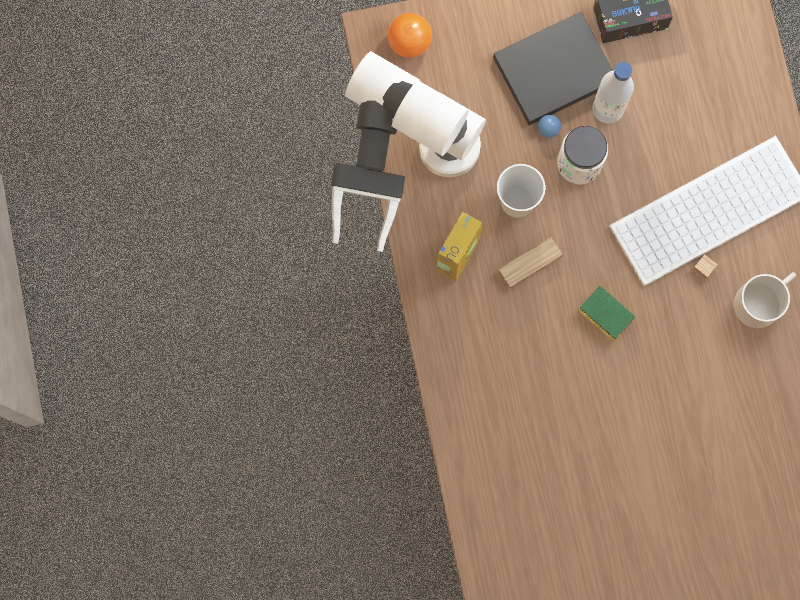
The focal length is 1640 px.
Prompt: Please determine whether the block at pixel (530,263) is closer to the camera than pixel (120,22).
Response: yes

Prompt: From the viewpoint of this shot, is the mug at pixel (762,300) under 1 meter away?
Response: no

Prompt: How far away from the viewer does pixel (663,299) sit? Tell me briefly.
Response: In camera coordinates, pixel (663,299) has a depth of 3.03 meters.

